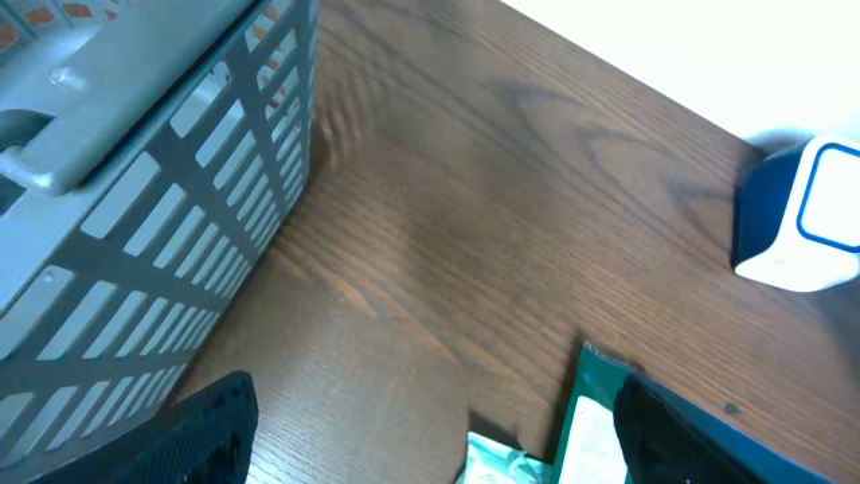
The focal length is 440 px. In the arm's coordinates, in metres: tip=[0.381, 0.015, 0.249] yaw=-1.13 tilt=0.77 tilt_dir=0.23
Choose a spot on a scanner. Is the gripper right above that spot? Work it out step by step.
Scanner: at (806, 222)
Going straight down, the gripper lands at: (366, 381)
Gap right in the picture: about 0.356 m
Gap up in the picture: about 0.128 m
Picture right, in the arm's axes = (cos(yaw), sin(yaw)) = (cos(-1.13), sin(-1.13)) = (0.427, -0.904)
Picture up, in the arm's axes = (-sin(yaw), cos(yaw)) = (0.904, 0.427)
Move = gap right * picture right + gap up * picture up = 0.356 * (0.427, -0.904) + 0.128 * (0.904, 0.427) = (0.268, -0.267) m
Target = tip + move = (0.381, 0.015) + (0.268, -0.267) = (0.649, -0.252) m
Distance to move = sqrt(0.268^2 + (-0.267)^2) = 0.378 m
Lined up (within 0.02 m)? 0.378 >= 0.02, so no
